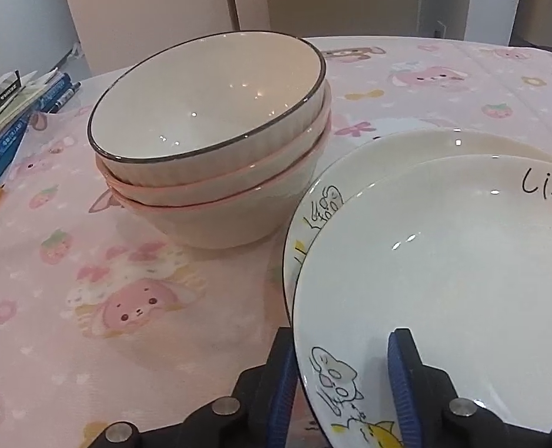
Calculate the distance from pixel <49, 224> to pixel <324, 10>. [millimetres] Tell me briefly.
Estimated: 1117 mm.

For the log: distance between pixel <415, 66> and pixel <330, 15> in millimetres? Tell me briefly.
~904 mm

Depth-wise, which is further back, pixel <147, 312> or pixel <485, 277>? Tell me briefly.
Looks like pixel <147, 312>.

farther from camera: pixel <415, 66> than pixel <49, 224>?
yes

How much farther off is pixel <330, 15> than pixel <186, 383> in millimetres? Tell me briefly.
908 mm, approximately.

